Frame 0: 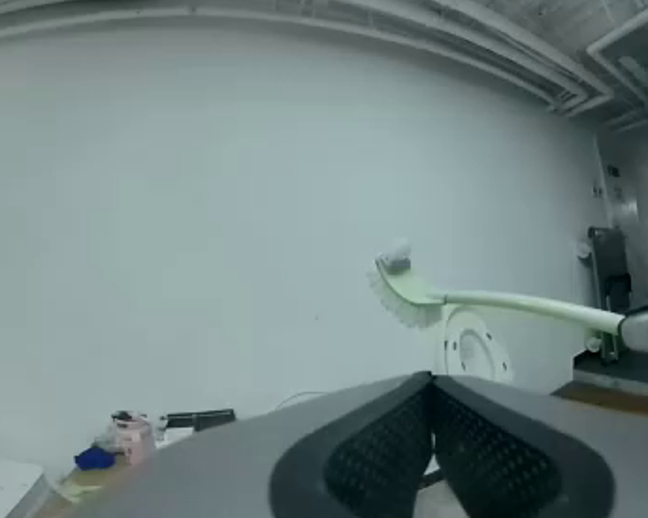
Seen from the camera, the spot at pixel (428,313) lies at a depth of 29.3cm.
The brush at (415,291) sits 30.3cm from the camera.
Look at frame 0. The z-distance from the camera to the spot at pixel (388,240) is 142.6cm.
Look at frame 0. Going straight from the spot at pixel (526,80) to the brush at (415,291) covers 244.0cm.
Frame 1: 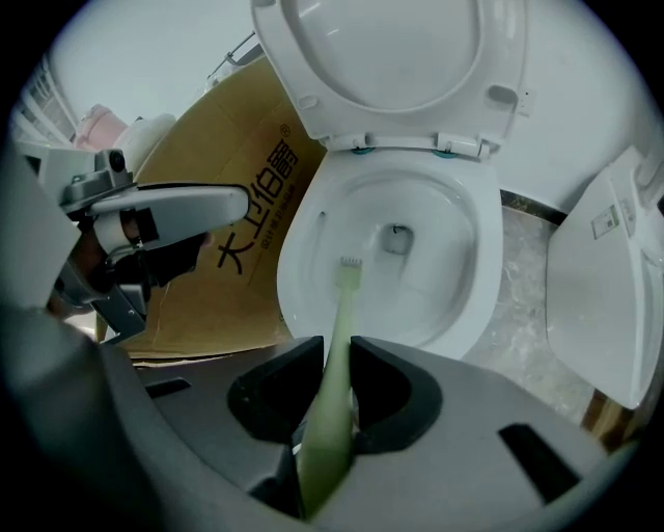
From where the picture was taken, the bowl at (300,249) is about 29.9cm away.
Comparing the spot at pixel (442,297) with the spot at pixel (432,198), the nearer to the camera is the spot at pixel (442,297).
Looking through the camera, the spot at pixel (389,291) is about 35.9cm away.
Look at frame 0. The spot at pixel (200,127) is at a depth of 130.8cm.
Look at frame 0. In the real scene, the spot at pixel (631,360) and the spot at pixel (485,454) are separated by 272.1cm, point to point.
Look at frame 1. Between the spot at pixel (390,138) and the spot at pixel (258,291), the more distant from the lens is the spot at pixel (258,291).
